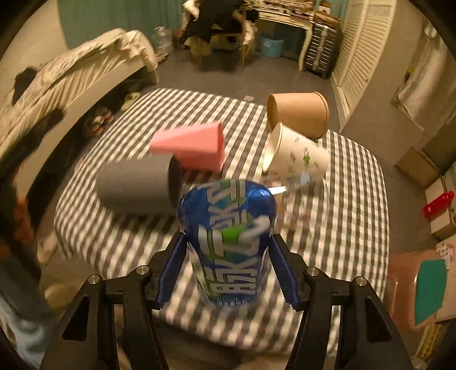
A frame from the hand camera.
Query: Suppose the white paper cup at (296, 156) and the pink block at (194, 145) trade spots. Would the white paper cup at (296, 156) then be the one farther right in the image?
Result: no
Query: Were the wrist camera rolled upside down about its lens axis, would the grey cup at (137, 185) show up to the right or left of the white paper cup at (296, 156)?
Result: right
Query: If the brown paper cup at (299, 112) tows the grey cup at (137, 185) behind it, which way is the pair heading in the image, right or left?
Result: right
Query: To crop the grey cup at (137, 185) out of the photo while keeping the brown paper cup at (299, 112), which edge should you trim from: top or bottom?
Result: bottom
Query: To approach the brown paper cup at (299, 112) from the side facing the pink block at (194, 145), do I come in from the right or left, in the camera view?
Result: left
